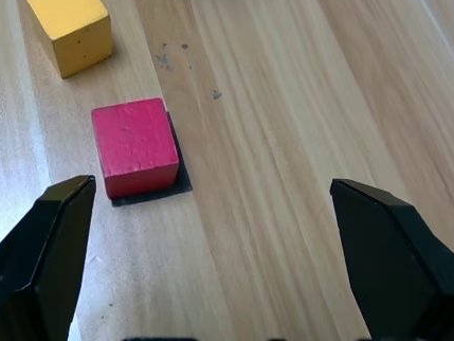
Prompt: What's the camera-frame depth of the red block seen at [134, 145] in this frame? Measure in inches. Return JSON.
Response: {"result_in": 8.6}

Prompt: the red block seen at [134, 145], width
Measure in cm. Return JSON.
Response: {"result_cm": 3.9}

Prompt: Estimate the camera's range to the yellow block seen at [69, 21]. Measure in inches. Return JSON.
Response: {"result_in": 9.5}

